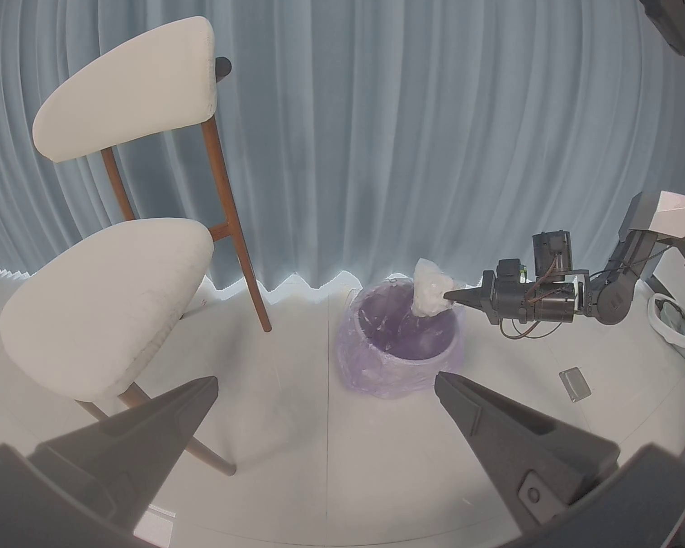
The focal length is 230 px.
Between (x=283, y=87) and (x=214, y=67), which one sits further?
(x=283, y=87)

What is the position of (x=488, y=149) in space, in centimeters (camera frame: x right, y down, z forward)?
(45.8, -37.4, 60.5)

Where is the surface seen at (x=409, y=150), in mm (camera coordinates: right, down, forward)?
(195, -348, 606)

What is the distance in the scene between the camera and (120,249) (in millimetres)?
287

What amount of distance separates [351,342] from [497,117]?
29.32 inches

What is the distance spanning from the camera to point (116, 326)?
17.6 centimetres

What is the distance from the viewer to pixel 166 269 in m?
0.255

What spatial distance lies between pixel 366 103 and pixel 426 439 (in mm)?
853

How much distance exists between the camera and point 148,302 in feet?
0.688

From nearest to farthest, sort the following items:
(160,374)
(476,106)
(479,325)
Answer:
(476,106)
(160,374)
(479,325)

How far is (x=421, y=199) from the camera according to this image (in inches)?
28.33

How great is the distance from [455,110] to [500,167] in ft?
0.789

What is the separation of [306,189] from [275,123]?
200 mm

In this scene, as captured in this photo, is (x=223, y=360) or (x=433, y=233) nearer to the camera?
(x=223, y=360)

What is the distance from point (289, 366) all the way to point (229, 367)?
179 millimetres

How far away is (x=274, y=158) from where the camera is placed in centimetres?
58.7

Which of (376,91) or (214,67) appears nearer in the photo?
(214,67)

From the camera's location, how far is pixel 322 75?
430 millimetres

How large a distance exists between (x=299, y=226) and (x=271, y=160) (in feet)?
0.728

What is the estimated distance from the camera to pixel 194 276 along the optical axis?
280mm

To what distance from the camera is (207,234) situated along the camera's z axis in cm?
36.4

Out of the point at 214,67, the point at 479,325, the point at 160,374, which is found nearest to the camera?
the point at 214,67

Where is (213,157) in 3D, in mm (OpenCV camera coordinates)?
(-234, -214, 359)
